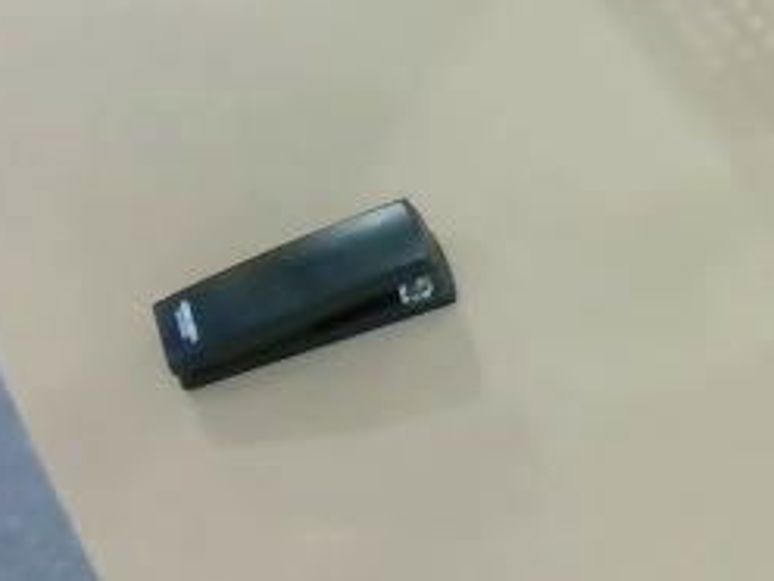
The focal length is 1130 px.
the black stapler z-depth: 43 centimetres.
length of the black stapler: 11 centimetres.
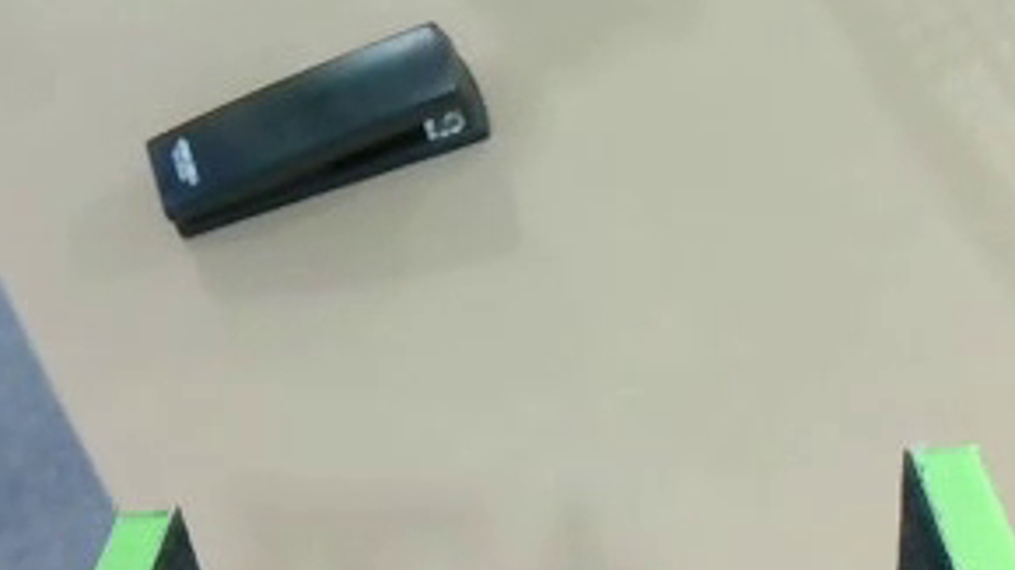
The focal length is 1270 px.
the black stapler z-depth: 42 centimetres.
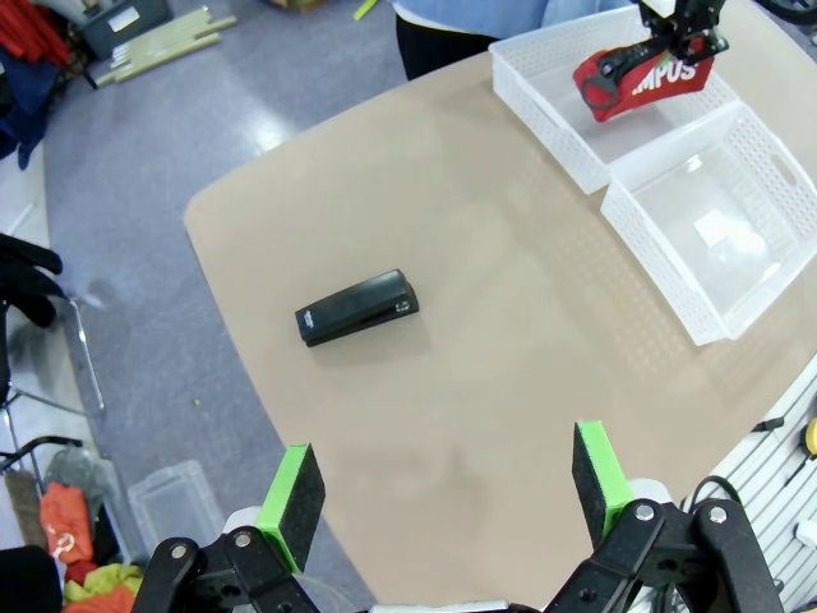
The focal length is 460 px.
the black stapler z-depth: 43 centimetres.
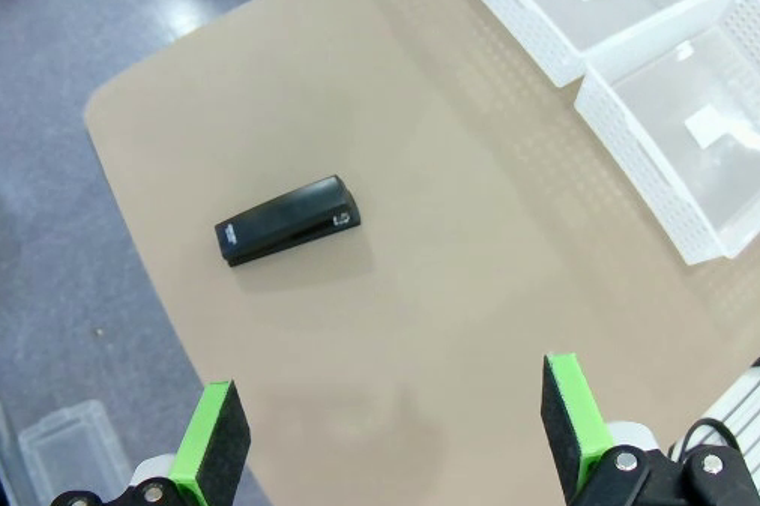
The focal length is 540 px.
the black stapler z-depth: 43 centimetres.
